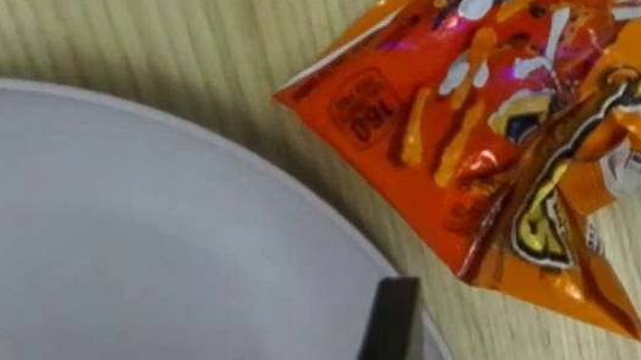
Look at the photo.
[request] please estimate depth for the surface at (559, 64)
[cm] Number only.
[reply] 19.5
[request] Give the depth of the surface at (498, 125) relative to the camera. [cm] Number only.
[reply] 20.0
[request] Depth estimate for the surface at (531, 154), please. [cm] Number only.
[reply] 20.0
